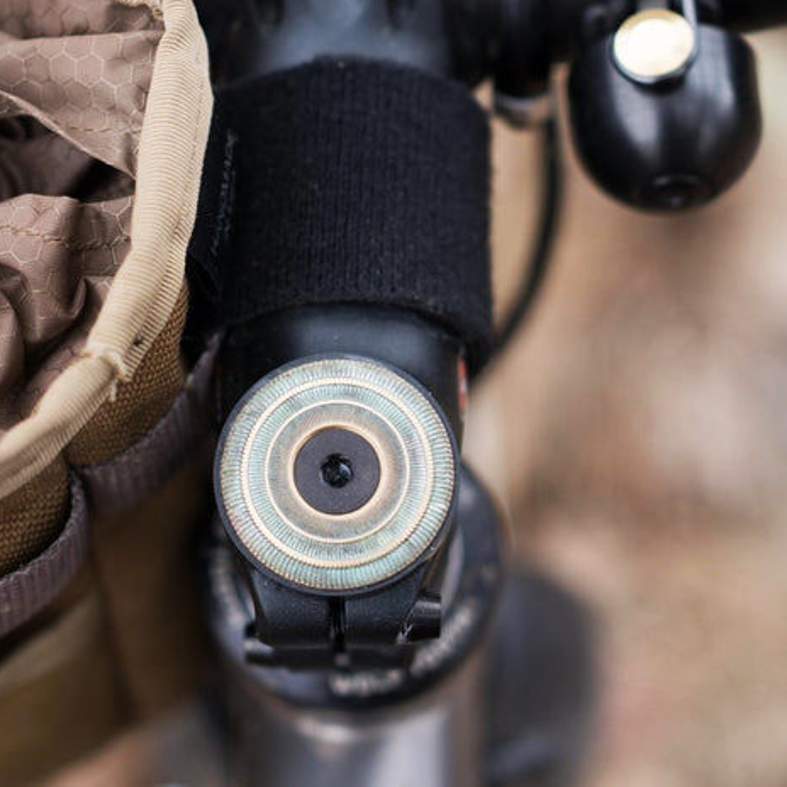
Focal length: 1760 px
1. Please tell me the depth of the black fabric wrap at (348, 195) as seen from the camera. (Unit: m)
0.238
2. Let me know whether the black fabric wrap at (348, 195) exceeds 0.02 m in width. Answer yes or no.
Yes.
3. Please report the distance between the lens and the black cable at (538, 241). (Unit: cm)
36.4
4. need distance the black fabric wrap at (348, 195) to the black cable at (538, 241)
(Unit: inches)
5.2
